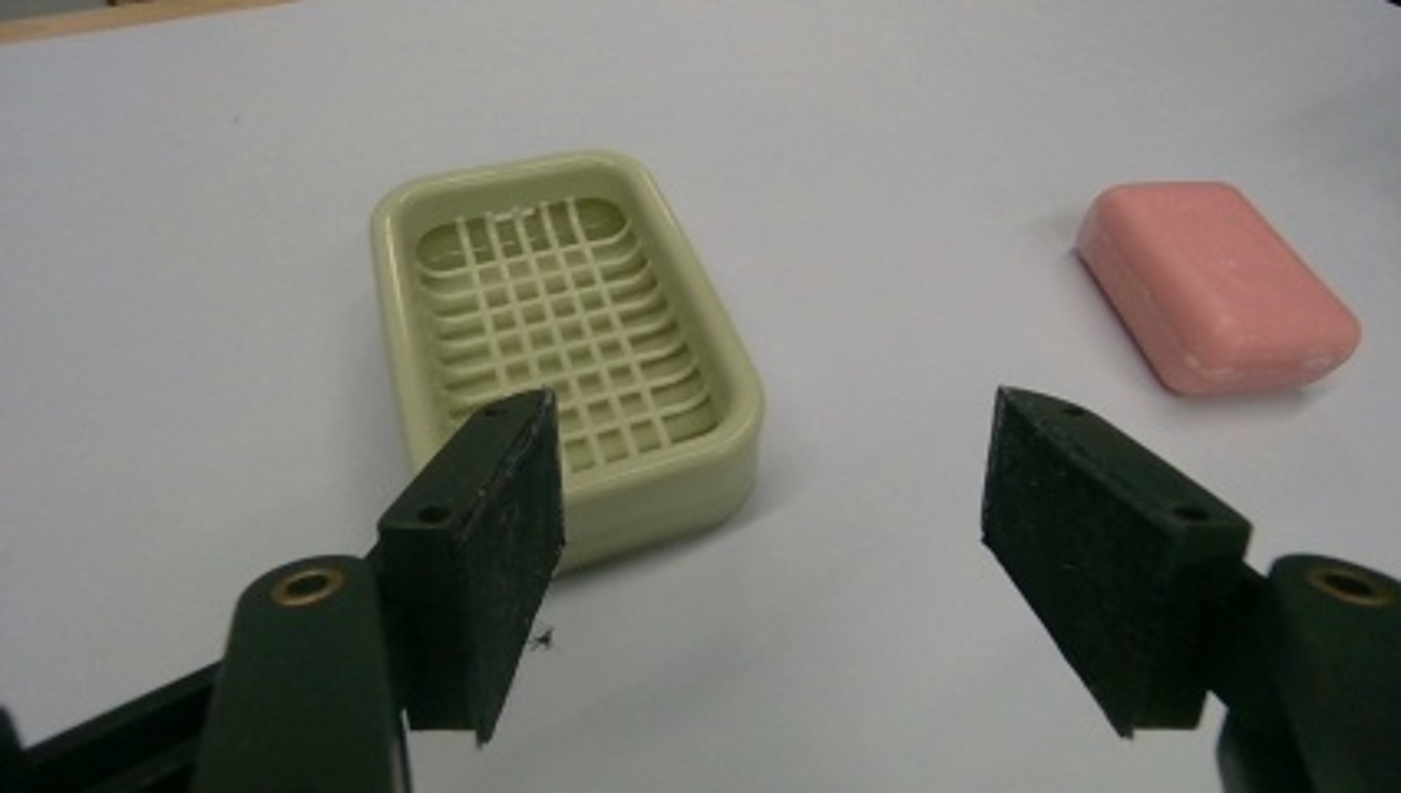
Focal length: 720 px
(1) To pick up the pink soap bar at (1244, 325), how wide is it across? Answer in millimeters.
Solution: 83
(2) Where along the depth axis is the pink soap bar at (1244, 325), counting from the camera? Answer in millimeters.
Solution: 209
(3) How far from the camera would you say the pale green soap dish at (546, 289) is? Answer in millimeters.
Solution: 220
